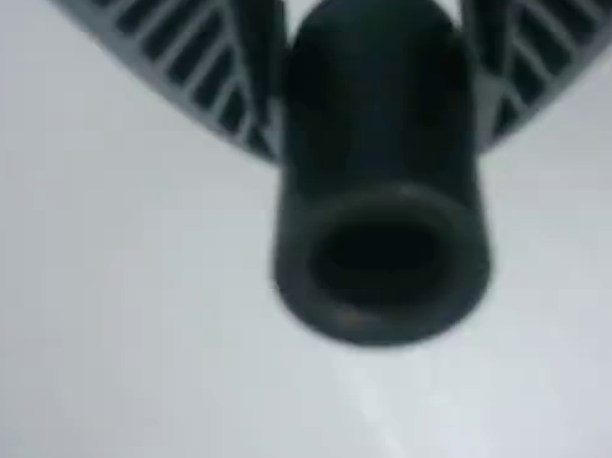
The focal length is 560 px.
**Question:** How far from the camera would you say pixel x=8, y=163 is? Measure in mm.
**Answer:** Maybe 239 mm.

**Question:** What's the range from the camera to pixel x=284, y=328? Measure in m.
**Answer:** It's roughly 0.259 m from the lens.

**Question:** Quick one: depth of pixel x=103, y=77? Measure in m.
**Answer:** It's 0.228 m away.

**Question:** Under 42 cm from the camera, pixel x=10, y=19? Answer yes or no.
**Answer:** Yes

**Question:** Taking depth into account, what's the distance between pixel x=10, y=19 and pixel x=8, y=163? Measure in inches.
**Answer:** Looks like 2.3 in.

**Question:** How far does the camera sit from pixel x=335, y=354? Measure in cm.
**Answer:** Depth: 26.2 cm.

